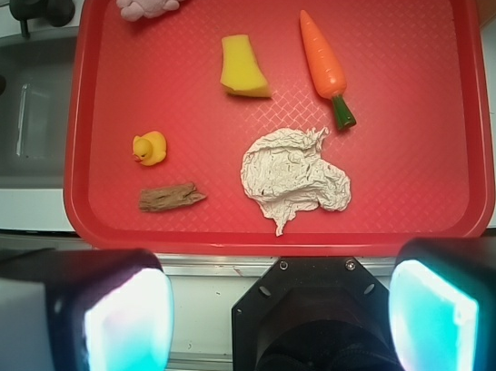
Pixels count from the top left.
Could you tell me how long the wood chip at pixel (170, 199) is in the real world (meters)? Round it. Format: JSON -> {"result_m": 0.06}
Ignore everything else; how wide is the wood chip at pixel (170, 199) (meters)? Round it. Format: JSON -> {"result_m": 0.02}
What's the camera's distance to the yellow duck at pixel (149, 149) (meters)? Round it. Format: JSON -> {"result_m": 0.29}
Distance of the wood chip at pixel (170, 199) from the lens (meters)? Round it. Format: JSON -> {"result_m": 0.29}
